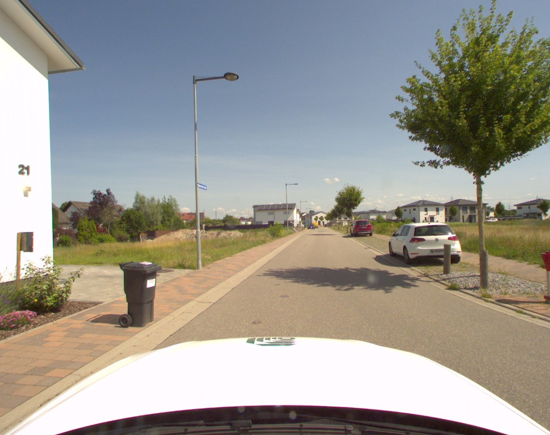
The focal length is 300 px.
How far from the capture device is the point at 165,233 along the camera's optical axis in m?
62.8

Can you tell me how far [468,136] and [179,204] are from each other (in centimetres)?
7383

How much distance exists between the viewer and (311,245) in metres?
20.5

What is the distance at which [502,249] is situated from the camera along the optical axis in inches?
464

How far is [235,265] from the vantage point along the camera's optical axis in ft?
36.2

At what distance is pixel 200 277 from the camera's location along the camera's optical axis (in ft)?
28.0

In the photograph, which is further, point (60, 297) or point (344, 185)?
point (344, 185)

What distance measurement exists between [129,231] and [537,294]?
180 feet

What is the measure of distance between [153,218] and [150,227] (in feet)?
6.22

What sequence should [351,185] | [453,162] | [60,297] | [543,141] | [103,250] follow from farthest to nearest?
[351,185]
[103,250]
[453,162]
[543,141]
[60,297]

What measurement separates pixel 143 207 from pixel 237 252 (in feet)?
177

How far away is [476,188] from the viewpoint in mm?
7747

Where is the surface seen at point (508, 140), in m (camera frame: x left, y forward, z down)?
(-5.07, 6.68, -1.65)

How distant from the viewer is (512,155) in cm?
706

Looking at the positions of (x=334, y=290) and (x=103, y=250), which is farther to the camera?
(x=103, y=250)

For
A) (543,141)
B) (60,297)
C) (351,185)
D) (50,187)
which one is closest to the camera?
(60,297)

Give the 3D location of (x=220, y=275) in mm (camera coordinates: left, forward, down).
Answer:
(1640, 8869, 1721)

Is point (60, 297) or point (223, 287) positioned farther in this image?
point (223, 287)

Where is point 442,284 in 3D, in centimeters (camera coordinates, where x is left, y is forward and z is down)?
(-419, 759, 167)

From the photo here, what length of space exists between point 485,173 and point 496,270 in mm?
3078

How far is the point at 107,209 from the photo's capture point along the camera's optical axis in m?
46.9

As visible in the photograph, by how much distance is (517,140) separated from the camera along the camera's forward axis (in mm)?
7175

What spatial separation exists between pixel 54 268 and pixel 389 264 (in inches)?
393
